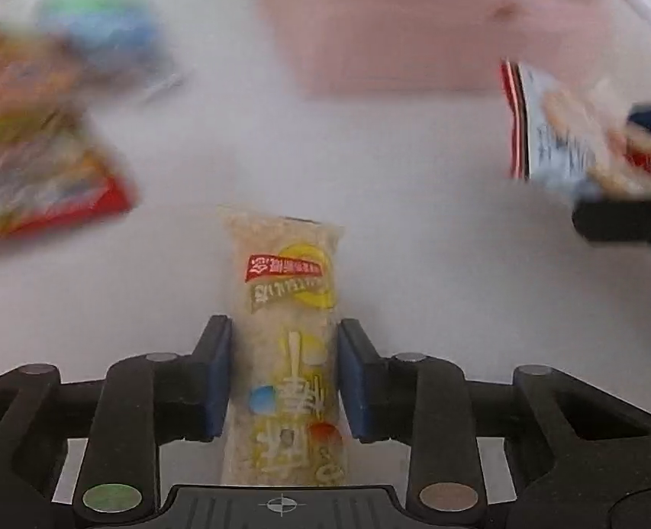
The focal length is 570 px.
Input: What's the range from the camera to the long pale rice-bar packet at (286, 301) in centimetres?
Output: 13.8 cm.
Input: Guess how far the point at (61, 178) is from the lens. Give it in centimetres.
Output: 20.9 cm.
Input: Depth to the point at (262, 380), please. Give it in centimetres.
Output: 12.9 cm.
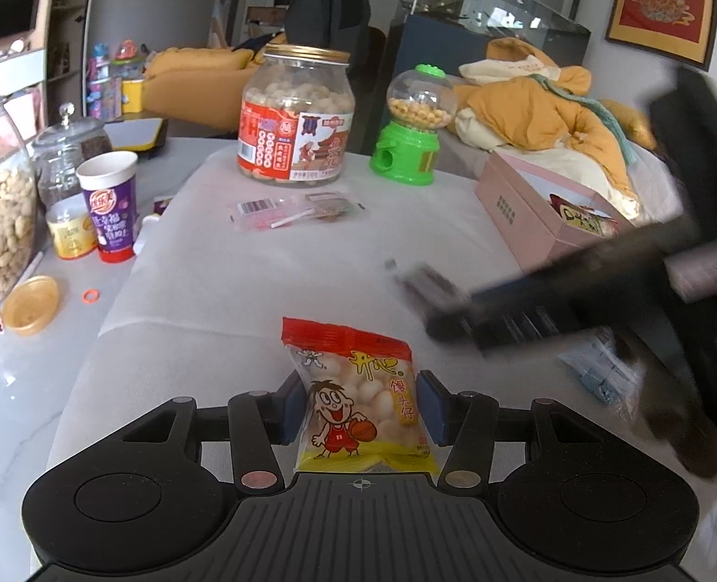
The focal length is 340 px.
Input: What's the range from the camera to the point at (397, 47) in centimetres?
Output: 127.0 cm.
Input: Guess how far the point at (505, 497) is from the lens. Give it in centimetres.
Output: 5.2 cm.
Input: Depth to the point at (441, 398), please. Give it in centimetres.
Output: 10.6 cm.
